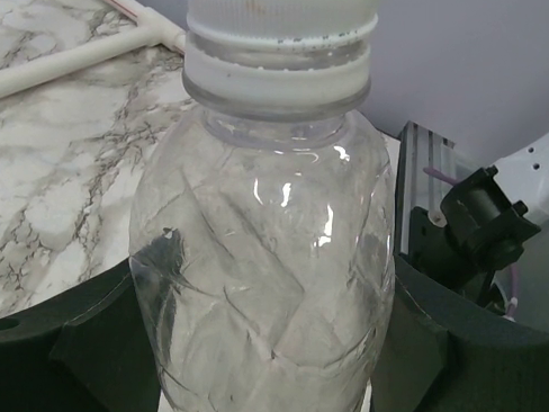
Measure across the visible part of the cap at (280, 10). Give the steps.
Physical size ~ 2.6 cm
Edge pixels: (188, 10), (376, 10)
Apparent size = 376 - 188 = 188 px
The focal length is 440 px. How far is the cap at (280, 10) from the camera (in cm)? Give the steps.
Distance = focal length * physical size / apparent size = 440 * 2.6 / 188 = 6.1 cm
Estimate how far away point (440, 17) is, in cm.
63.1
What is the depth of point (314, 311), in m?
0.074
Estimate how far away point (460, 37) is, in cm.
64.4
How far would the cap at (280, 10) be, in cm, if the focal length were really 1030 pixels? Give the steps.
Distance = focal length * physical size / apparent size = 1030 * 2.6 / 188 = 14.2 cm
